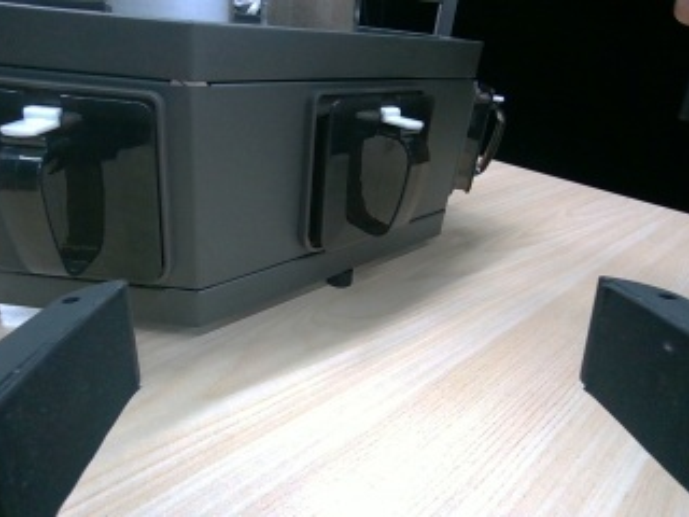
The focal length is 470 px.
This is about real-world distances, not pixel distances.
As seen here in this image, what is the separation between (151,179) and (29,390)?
0.450 ft

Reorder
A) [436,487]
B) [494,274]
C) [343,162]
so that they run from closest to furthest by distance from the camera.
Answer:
[436,487], [343,162], [494,274]

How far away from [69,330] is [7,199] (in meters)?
0.120

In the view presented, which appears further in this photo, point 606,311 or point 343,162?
point 343,162

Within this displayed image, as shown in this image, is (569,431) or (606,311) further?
(569,431)

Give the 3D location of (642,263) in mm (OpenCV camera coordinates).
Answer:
(227, 4, 367)

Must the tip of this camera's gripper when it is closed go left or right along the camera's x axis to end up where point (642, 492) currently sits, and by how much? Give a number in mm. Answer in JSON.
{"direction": "right", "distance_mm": 107}

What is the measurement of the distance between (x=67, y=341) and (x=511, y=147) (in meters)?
1.146

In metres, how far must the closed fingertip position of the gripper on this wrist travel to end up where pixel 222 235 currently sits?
0.114

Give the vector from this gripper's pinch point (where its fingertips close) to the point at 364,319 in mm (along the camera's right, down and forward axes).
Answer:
(7, 27, 149)

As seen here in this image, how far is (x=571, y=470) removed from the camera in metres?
0.185

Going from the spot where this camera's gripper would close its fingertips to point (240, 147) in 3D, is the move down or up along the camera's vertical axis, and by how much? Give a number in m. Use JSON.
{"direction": "up", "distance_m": 0.055}

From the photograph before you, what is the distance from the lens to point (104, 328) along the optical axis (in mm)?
80

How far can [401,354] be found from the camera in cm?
23.9

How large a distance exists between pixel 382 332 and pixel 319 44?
0.146m

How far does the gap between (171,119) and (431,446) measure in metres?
0.164

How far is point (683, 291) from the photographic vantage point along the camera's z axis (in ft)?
1.074

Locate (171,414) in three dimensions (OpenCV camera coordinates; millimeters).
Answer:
(-71, 64, 188)

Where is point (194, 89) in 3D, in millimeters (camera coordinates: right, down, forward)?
(-56, -63, 172)

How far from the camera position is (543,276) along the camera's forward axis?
1.092 ft

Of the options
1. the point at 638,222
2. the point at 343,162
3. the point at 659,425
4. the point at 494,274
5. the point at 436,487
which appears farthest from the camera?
the point at 638,222

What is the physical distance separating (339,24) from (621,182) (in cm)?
86.7

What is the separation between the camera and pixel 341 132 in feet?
0.742

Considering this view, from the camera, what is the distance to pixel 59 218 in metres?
0.174

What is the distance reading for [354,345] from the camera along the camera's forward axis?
0.241 metres

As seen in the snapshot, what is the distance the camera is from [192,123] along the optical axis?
0.580ft

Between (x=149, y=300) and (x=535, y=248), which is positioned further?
(x=535, y=248)
